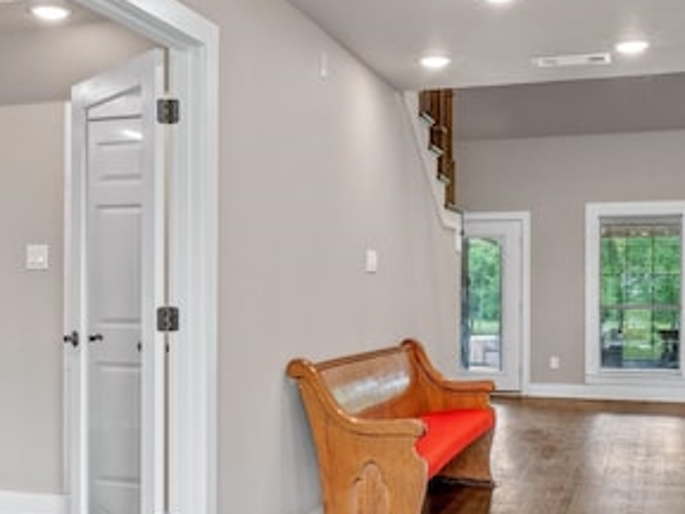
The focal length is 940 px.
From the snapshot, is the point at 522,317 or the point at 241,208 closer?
the point at 241,208

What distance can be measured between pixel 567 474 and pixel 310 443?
89.4 inches

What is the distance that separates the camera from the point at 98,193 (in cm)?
372

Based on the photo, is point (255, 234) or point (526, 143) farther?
point (526, 143)

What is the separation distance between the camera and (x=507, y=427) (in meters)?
7.67

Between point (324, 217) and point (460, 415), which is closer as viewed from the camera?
point (324, 217)

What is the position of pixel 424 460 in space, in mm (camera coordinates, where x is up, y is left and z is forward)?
(-825, -332, 3772)

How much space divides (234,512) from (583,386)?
6.79m

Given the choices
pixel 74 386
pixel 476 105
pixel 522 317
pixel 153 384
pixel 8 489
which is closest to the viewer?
pixel 153 384

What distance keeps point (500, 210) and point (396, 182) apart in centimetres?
463

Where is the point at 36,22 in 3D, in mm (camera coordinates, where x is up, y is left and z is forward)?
(1090, 1426, 4404)

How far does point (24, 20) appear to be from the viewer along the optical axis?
171 inches

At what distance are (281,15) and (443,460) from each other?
80.4 inches

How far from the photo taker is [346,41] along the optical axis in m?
4.57

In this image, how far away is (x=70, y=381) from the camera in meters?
3.85

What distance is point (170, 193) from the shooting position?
127 inches

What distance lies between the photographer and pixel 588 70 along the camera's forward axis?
5.16 m

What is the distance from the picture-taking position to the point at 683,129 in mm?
9285

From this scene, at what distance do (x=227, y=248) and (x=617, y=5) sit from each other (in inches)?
78.2

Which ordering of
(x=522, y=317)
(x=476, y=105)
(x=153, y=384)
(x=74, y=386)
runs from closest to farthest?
(x=153, y=384), (x=74, y=386), (x=476, y=105), (x=522, y=317)

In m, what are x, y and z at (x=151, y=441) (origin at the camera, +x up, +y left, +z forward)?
(-0.64, 0.66, 3.22)

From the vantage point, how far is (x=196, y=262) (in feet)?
10.4

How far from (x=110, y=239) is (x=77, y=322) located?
391 millimetres
